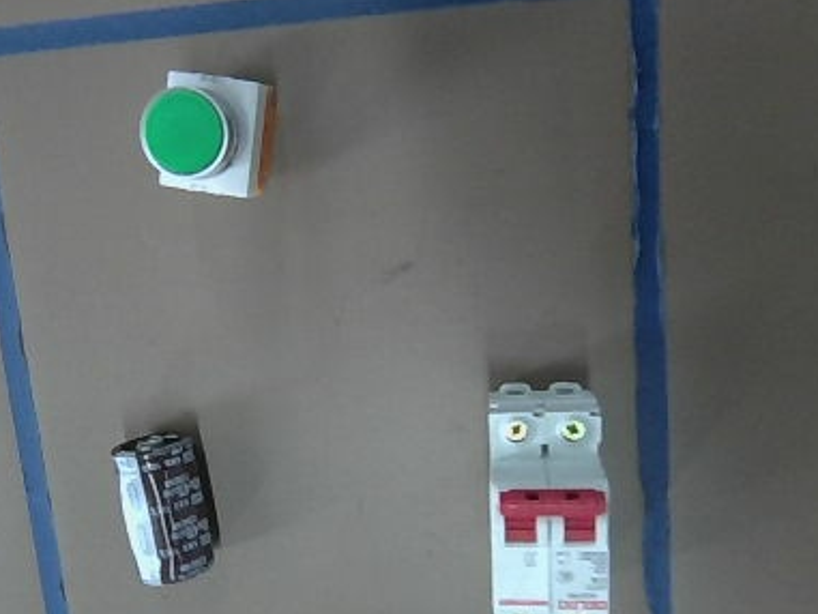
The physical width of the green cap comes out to 1.0 inches.
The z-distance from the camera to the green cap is 11.6 inches.
